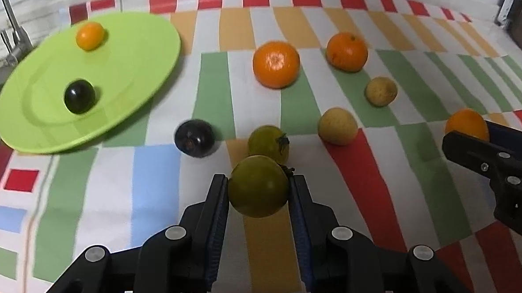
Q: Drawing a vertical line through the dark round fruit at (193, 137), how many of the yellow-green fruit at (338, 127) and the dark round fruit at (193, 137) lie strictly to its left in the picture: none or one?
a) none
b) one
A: a)
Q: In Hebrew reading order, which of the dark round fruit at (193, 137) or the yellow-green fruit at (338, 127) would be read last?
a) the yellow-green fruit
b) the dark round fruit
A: b)
